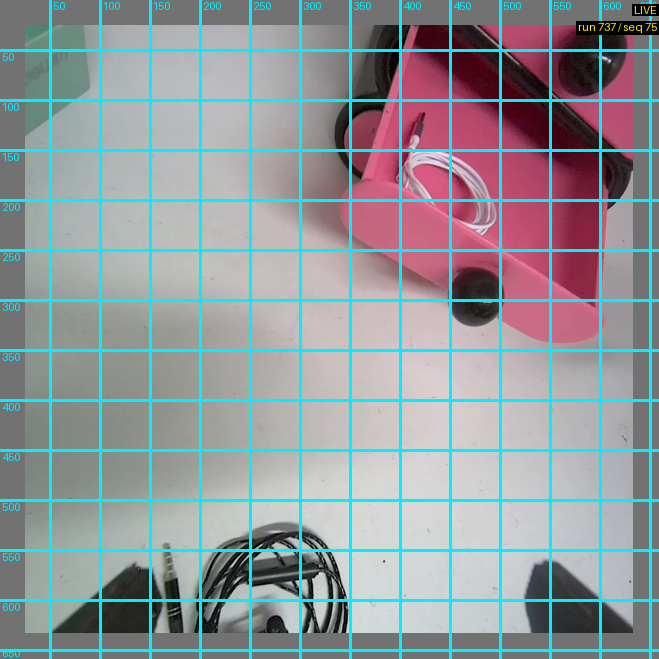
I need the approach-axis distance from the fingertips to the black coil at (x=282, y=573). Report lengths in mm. 73
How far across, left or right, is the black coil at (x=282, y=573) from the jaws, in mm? 33 to the left
